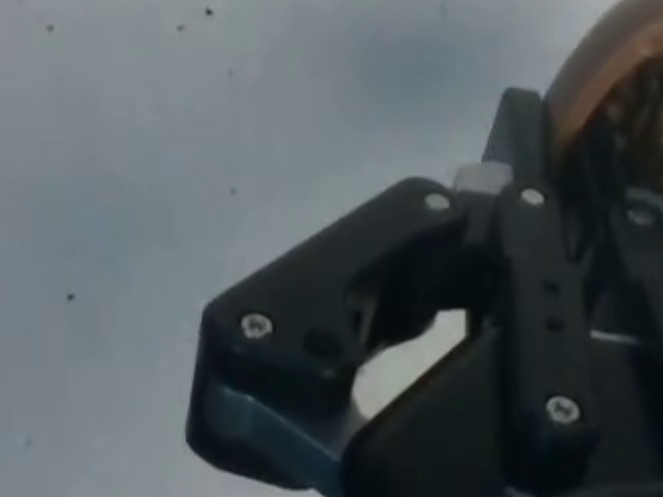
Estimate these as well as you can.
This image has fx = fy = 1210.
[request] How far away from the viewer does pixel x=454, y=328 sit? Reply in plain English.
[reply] The photo places pixel x=454, y=328 at a depth of 42.3 centimeters.
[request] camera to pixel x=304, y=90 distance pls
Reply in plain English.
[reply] The depth of pixel x=304, y=90 is 37.8 centimeters.
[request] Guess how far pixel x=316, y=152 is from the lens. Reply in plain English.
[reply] The z-distance from the camera to pixel x=316, y=152 is 38.9 centimeters.
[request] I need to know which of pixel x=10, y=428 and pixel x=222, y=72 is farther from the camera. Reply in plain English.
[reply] Of pixel x=10, y=428 and pixel x=222, y=72, the camera is farther from pixel x=10, y=428.
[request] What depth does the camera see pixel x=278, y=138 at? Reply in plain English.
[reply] Pixel x=278, y=138 appears at a camera distance of 38.7 centimeters.
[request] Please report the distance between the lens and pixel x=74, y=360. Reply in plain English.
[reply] The z-distance from the camera to pixel x=74, y=360 is 43.3 centimeters.
